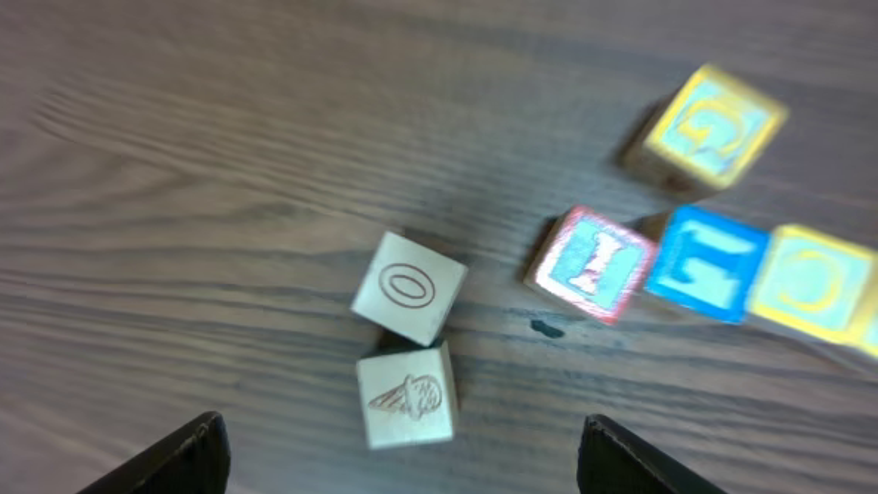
Suppose a hand presses on the camera-view left side of the red-bordered block seen at (590, 266) and shoves it sideways; will the red-bordered block seen at (590, 266) go away from the gripper or toward the gripper?
[1] away from the gripper
[2] toward the gripper
1
Suppose the red-bordered block seen at (590, 266) gets flicked horizontally so it leaves the picture as soon as possible. Does it go right or left?
[1] left
[2] right
2
